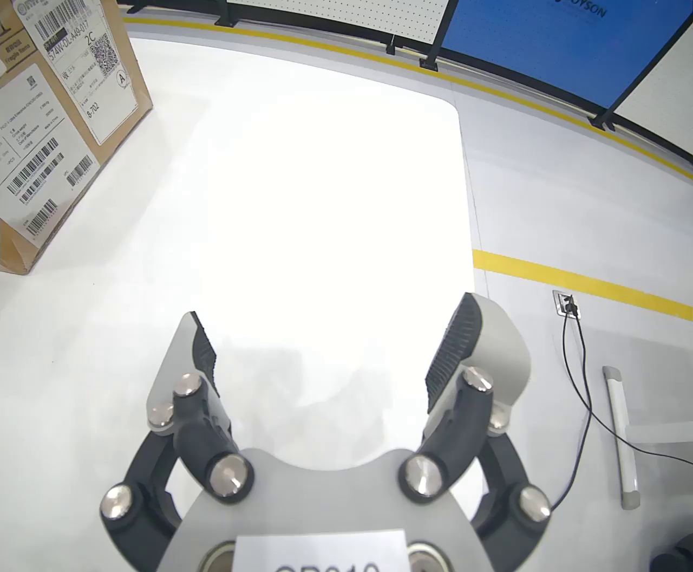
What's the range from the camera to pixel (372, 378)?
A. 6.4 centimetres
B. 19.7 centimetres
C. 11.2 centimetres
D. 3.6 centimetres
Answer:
B.
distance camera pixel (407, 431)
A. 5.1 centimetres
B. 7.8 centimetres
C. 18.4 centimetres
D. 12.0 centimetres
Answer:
C.
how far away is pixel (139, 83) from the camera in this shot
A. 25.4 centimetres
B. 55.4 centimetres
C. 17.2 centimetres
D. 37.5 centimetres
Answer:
A.
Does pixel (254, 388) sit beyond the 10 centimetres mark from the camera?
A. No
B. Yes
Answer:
B.
